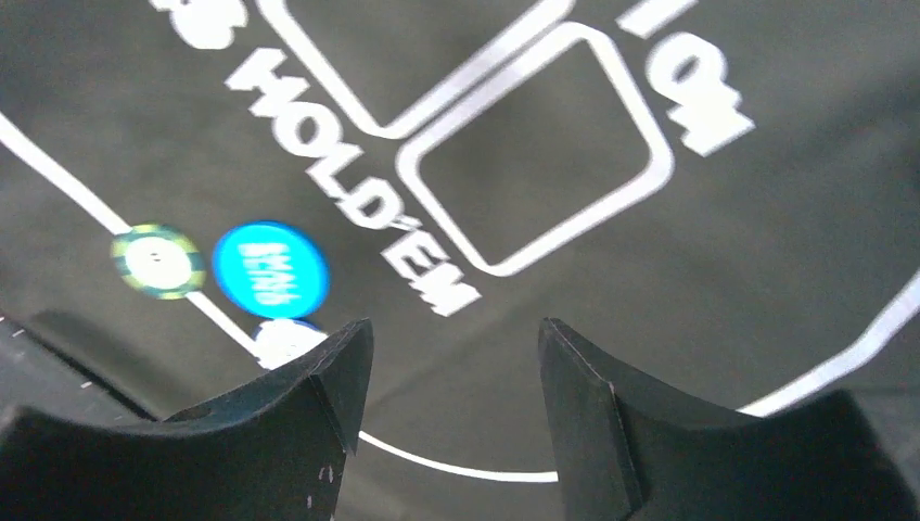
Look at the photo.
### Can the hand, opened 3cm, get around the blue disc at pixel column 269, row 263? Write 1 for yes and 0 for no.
0

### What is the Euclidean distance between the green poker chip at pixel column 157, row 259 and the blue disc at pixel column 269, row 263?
56mm.

